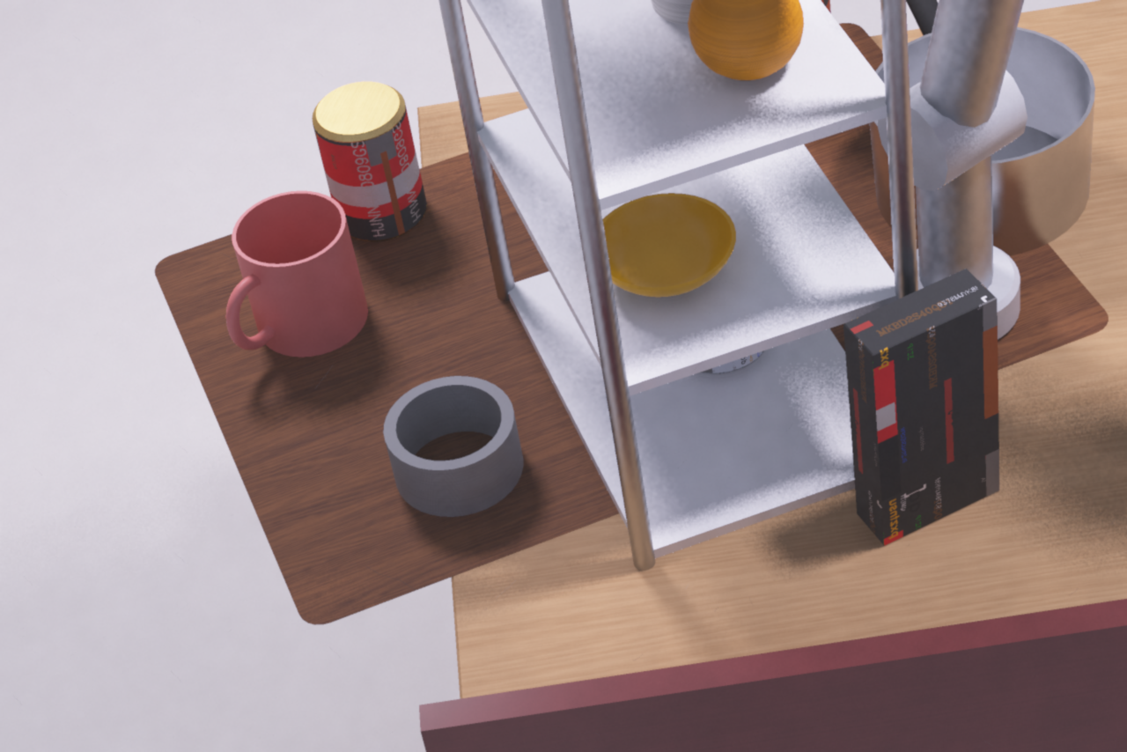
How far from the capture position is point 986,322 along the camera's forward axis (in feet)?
5.375

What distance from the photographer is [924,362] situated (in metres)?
1.633

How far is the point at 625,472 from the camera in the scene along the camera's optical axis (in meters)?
1.676

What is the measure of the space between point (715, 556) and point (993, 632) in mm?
290

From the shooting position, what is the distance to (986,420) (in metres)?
1.699

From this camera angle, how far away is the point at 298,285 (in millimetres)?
1893

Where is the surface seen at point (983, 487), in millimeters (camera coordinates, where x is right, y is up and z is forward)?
(288, -76, 1742)

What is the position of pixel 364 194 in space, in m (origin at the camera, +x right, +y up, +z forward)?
(-0.156, 0.143, 1.991)

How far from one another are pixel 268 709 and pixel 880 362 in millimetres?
1066

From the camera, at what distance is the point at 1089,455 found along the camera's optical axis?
1.766 m

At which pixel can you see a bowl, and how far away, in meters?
(667,243), 1.723 meters

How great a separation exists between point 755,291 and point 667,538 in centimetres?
18.8

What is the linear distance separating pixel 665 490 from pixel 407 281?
12.76 inches

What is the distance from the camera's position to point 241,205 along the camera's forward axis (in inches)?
120.84

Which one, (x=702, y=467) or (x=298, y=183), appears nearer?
(x=702, y=467)

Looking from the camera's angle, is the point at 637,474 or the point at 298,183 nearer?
the point at 637,474

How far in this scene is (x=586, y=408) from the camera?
1851 millimetres
